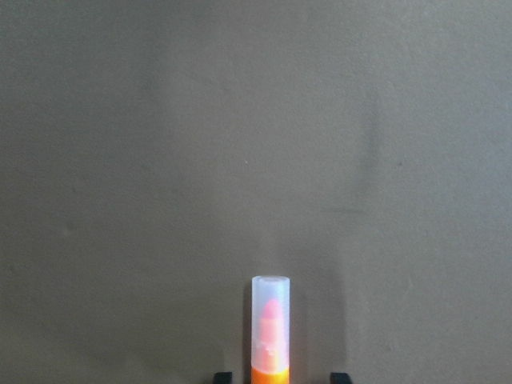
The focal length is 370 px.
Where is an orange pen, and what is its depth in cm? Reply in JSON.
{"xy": [270, 290], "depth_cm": 15.2}
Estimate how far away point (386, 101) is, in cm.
16.3
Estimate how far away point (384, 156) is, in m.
0.16
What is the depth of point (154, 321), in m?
0.16
